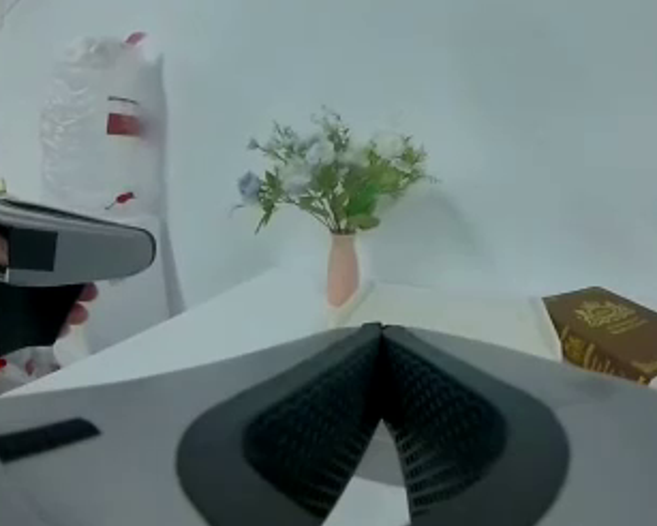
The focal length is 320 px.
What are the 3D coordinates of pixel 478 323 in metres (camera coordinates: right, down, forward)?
(0.171, 0.077, 0.359)

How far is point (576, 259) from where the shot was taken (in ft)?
1.612

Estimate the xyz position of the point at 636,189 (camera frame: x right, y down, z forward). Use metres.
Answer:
(0.535, -0.098, 0.404)

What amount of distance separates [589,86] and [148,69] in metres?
1.115

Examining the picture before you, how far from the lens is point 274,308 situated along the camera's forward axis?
0.579m

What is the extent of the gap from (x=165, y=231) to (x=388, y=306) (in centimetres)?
79.2

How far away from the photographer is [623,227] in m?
0.435

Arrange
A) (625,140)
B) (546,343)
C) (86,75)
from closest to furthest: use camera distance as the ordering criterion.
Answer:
(546,343), (625,140), (86,75)

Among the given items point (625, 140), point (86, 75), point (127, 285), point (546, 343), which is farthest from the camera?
point (127, 285)

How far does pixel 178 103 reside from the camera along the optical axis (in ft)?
2.669

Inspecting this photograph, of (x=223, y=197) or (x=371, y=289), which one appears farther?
(x=223, y=197)

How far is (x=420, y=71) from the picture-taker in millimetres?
515

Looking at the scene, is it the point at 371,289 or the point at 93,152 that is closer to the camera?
the point at 371,289

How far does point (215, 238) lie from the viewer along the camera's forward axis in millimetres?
864

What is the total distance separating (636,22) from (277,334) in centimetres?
81.9

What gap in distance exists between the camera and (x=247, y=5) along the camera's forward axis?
637 mm

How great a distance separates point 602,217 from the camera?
0.448 m

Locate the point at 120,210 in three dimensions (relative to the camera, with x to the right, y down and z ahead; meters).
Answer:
(-0.585, -0.119, 0.848)

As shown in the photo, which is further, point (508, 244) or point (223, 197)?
point (223, 197)

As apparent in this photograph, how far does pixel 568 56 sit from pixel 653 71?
0.548ft

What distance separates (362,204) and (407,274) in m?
0.215

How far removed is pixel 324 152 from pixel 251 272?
1.570 ft

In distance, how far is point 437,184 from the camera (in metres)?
0.568
